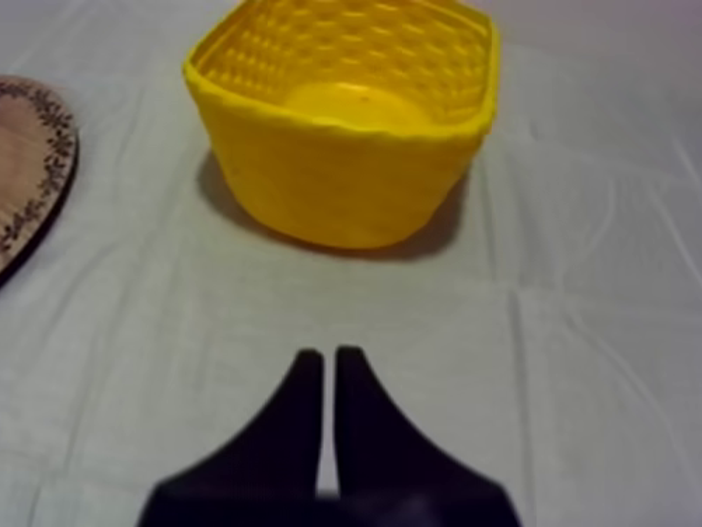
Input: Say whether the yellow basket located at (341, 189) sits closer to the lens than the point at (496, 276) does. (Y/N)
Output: Y
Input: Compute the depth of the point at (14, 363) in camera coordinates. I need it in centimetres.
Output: around 26.1 cm
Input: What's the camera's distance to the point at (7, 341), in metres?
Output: around 0.268 m
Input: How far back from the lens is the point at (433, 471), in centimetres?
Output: around 7.5 cm
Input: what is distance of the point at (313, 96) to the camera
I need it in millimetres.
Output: around 446 mm
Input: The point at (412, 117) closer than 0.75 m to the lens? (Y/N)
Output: Y
